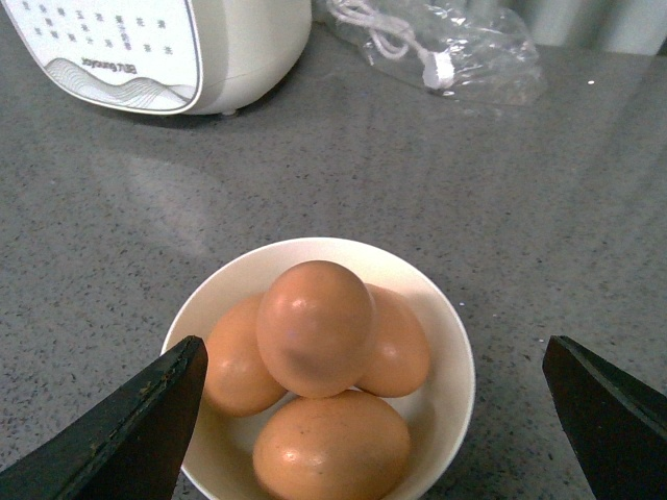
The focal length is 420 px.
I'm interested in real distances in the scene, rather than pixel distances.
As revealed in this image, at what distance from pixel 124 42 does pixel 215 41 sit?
0.201 feet

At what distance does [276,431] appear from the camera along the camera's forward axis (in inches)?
5.60

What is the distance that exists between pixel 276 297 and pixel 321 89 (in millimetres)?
311

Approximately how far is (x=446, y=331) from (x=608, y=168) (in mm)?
243

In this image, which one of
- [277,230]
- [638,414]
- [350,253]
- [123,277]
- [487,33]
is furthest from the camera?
[487,33]

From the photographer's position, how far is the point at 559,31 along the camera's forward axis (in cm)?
46.7

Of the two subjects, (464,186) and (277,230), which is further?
(464,186)

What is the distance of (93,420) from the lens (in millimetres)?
72

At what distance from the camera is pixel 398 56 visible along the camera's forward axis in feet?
1.35

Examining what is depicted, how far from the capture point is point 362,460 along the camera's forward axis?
13.3cm

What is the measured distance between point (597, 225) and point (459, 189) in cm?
9.2

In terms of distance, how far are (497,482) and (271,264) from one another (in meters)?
0.13

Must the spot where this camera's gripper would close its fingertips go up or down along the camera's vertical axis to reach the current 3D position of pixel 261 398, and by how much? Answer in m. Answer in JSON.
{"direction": "down", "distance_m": 0.032}

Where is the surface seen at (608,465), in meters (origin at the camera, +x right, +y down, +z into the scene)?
(0.053, 0.041, 0.080)

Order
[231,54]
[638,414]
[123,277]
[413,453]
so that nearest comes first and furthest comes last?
[638,414] → [413,453] → [123,277] → [231,54]

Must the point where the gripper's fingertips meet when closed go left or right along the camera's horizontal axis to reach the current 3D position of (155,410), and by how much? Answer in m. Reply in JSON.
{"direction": "left", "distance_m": 0.042}

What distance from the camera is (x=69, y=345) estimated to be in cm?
20.8

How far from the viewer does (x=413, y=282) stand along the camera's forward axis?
17.8 cm

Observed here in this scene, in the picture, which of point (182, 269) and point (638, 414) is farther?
point (182, 269)

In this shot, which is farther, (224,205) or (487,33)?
(487,33)

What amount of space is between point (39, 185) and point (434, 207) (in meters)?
0.28

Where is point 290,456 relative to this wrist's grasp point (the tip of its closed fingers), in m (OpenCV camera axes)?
(-0.022, 0.044, 0.035)

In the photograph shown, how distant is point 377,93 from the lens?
1.274 feet

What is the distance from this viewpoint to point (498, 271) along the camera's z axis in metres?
0.24

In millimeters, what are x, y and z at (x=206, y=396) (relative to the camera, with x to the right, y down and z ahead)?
(-49, 55, 159)

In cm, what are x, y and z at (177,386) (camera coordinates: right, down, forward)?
(-3.3, 2.8, 8.6)

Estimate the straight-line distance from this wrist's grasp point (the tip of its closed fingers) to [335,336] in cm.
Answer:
2.9
